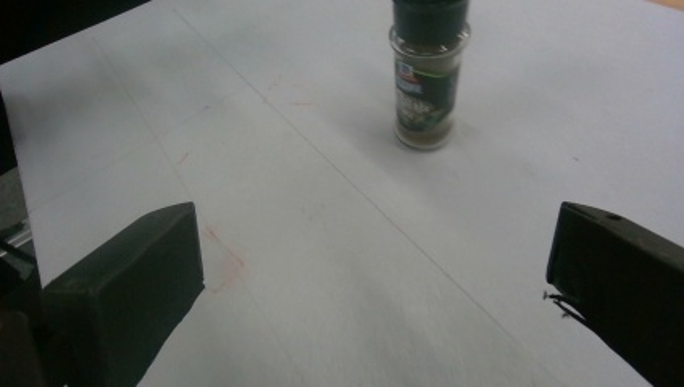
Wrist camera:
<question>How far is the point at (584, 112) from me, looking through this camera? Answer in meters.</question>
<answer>around 0.239 m</answer>
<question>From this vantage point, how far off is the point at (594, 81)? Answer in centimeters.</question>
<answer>around 25.2 cm</answer>
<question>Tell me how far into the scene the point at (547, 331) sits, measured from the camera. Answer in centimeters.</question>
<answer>around 16.9 cm</answer>
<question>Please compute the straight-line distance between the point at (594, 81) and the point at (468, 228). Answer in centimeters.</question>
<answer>around 15.7 cm</answer>
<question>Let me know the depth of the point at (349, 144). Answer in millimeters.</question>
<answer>around 255 mm</answer>
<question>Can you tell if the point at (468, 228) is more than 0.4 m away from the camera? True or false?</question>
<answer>false</answer>
